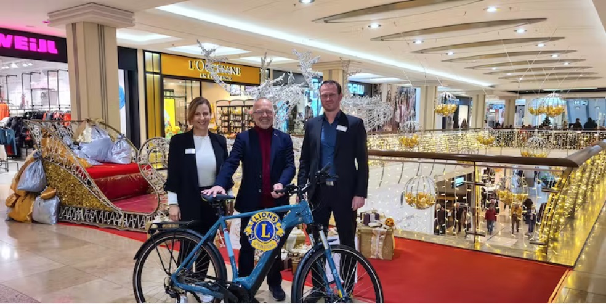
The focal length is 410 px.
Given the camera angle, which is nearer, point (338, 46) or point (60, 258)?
point (60, 258)

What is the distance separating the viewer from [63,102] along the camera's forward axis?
1173 cm

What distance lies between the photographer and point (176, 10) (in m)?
7.06

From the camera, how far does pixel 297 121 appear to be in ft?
50.0

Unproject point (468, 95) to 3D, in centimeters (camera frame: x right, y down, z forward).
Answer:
(1153, -391, 2892)

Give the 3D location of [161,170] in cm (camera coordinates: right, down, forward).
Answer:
(-226, 29, 662)

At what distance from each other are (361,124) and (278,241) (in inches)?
36.3

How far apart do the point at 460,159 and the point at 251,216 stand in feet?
8.35

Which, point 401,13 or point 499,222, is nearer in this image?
point 401,13

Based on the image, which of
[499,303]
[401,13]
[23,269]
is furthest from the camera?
[401,13]

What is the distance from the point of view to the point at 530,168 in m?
4.42

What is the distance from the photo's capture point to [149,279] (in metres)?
2.70

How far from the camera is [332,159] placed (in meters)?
2.65

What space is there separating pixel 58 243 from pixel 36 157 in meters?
1.62

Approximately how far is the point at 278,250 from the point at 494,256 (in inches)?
93.6

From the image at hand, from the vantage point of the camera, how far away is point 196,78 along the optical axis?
12383 millimetres

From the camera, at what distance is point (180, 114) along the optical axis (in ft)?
40.9

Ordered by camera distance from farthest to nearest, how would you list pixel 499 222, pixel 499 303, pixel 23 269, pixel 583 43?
pixel 499 222 → pixel 583 43 → pixel 23 269 → pixel 499 303

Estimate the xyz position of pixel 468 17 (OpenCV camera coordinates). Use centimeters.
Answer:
(308, -250, 773)

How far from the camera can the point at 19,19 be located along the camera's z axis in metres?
7.13

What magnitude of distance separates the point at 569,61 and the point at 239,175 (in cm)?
1252

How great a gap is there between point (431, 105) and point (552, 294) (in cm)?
1747

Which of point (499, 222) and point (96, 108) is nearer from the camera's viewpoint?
point (96, 108)
